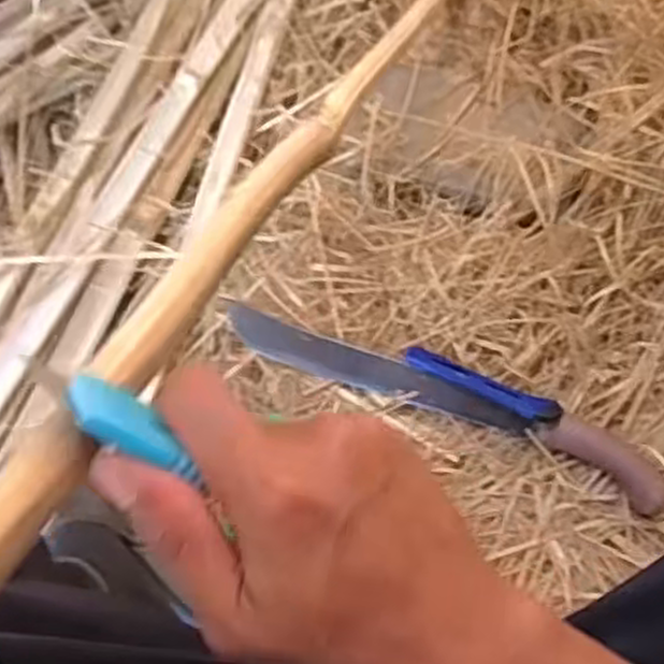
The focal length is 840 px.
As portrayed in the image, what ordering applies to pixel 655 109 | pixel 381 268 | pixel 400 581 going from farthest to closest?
pixel 381 268 → pixel 655 109 → pixel 400 581

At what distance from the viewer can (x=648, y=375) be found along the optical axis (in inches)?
27.25

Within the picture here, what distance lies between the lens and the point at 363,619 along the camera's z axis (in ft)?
0.78

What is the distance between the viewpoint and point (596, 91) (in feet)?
2.31

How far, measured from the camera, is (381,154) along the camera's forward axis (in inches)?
29.59

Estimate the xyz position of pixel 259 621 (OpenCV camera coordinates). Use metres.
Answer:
(-0.019, 0.081, 0.233)

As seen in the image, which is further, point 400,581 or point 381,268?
point 381,268

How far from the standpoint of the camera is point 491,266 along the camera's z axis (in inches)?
28.17

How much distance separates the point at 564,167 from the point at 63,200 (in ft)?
1.44

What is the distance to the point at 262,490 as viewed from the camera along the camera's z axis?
0.23 meters

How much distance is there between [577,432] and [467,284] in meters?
0.16

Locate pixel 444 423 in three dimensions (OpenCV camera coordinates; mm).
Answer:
(102, 83, 729)

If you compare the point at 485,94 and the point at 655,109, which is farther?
the point at 485,94

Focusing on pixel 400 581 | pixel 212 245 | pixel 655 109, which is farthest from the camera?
pixel 655 109

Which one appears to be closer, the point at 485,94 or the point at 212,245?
the point at 212,245

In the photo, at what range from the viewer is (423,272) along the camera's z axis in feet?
2.37

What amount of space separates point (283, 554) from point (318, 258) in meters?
0.55

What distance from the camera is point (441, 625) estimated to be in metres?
0.25

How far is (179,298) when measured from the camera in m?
0.29

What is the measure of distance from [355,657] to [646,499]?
1.665 feet

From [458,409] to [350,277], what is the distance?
0.508 ft

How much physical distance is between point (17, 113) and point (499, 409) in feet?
1.68

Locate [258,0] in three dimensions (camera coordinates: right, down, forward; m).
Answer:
(-0.058, -0.297, 0.816)
